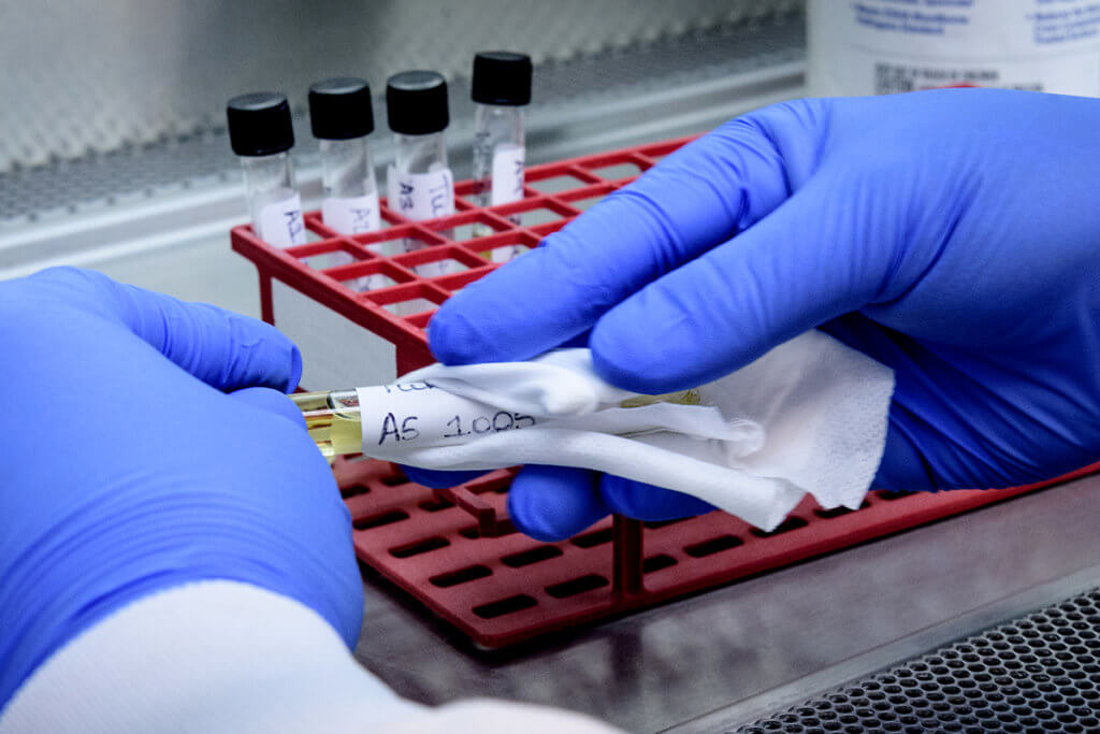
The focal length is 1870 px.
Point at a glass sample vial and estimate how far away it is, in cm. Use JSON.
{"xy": [347, 416], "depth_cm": 43.1}
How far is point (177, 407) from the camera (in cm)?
38.0
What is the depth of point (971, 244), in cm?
42.7
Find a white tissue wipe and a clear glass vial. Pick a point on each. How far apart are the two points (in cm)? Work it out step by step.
White tissue wipe: pixel (657, 442), depth: about 44.2 cm
Clear glass vial: pixel (419, 152), depth: about 56.7 cm
Offset in the image plane: about 10.5 cm
Depth offset = 56.7 - 44.2 = 12.5 cm
Distance = sqrt(offset in the image plane^2 + depth offset^2) = sqrt(10.5^2 + 12.5^2) = 16.3 cm
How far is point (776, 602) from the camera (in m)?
0.477
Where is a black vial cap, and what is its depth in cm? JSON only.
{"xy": [260, 124], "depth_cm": 51.0}
